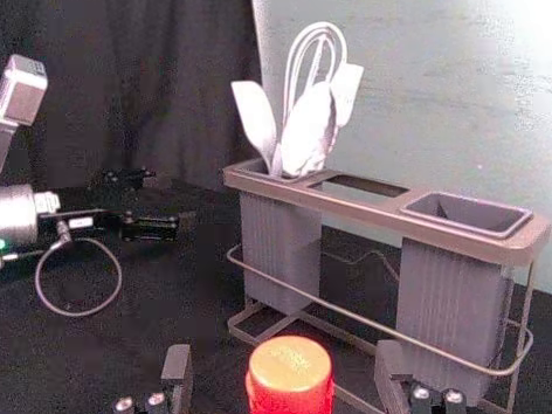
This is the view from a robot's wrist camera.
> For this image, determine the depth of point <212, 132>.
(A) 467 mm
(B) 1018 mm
(B) 1018 mm
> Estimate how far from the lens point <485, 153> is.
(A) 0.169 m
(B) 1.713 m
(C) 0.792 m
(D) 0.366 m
(C) 0.792 m
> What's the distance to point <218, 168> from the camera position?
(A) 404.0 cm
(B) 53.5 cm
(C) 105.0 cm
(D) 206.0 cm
(C) 105.0 cm
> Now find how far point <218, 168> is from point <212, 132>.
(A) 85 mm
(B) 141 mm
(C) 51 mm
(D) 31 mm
(A) 85 mm
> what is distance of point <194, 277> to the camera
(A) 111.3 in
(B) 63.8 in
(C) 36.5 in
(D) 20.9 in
(D) 20.9 in
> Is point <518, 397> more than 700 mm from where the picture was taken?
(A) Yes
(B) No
(B) No
